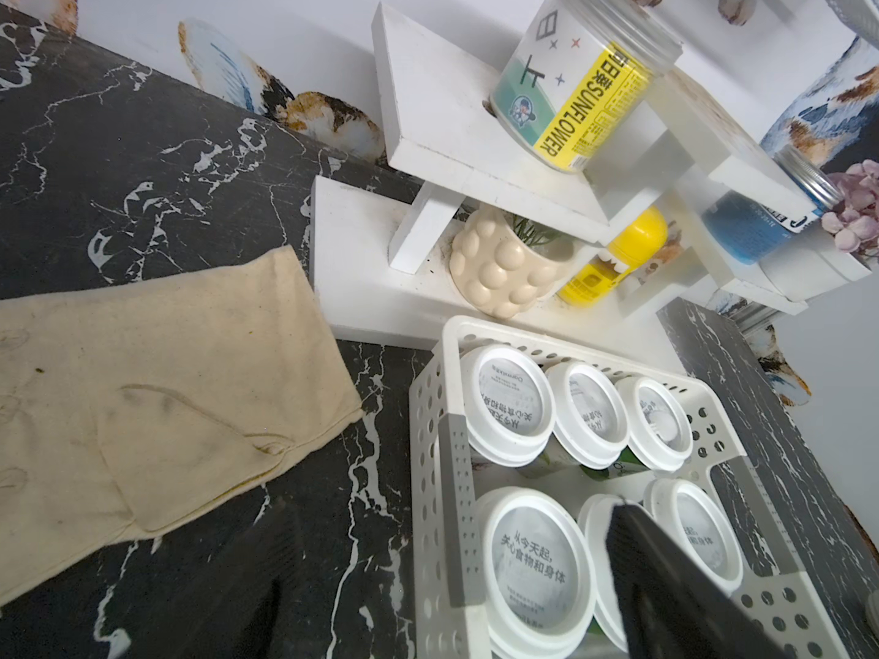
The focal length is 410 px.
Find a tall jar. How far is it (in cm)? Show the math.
Pixel: (595, 49)
Opposite edges: (527, 29), (626, 114)
Apparent size = √((626 - 527)² + (114 - 29)²) = 130 px
Physical size ≈ 7.6 cm
Distance from the camera = focal length × physical size / apparent size = 410 × 7.6 / 130 = 24.0 cm
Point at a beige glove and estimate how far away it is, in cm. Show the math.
Pixel: (80, 416)
Opposite edges: (11, 300), (126, 539)
Apparent size = √((126 - 11)² + (539 - 300)²) = 265 px
Physical size ≈ 12.6 cm
Distance from the camera = focal length × physical size / apparent size = 410 × 12.6 / 265 = 19.5 cm
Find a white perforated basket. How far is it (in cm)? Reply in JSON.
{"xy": [778, 600], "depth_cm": 32.7}
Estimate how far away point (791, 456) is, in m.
0.578
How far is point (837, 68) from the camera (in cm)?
45.8
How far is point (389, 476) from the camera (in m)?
0.262
